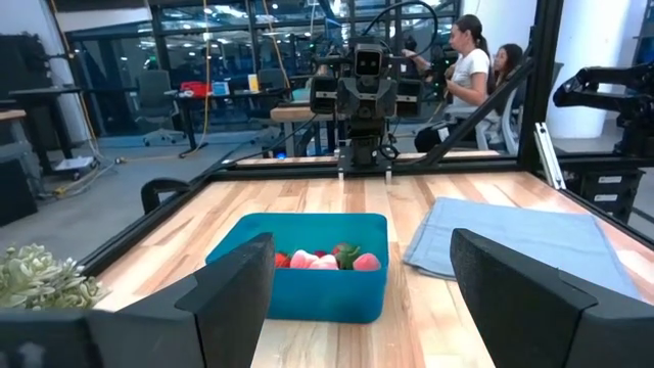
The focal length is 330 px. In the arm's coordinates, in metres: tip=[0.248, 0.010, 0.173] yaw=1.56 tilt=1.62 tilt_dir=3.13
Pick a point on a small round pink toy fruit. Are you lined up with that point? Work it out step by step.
Small round pink toy fruit: at (369, 261)
Going straight down, the gripper lands: below the picture
Offset right in the picture ≈ 0.027 m
Offset up in the picture ≈ 0.240 m
Picture right, in the arm's axes = (cos(yaw), sin(yaw)) = (cos(1.56), sin(1.56)) = (0.011, 1.000)
Picture up, in the arm's axes = (-sin(yaw), cos(yaw)) = (-1.000, 0.011)
Move = offset right × picture right + offset up × picture up = 0.027 × (0.011, 1.000) + 0.240 × (-1.000, 0.011) = (-0.240, 0.030) m
Target = tip + move = (0.248, 0.010) + (-0.240, 0.030) = (0.008, 0.040) m
Distance to move = √((-0.240)² + 0.030²) = 0.242 m
Lined up (within 0.02 m)? 0.242 ≥ 0.02, so no
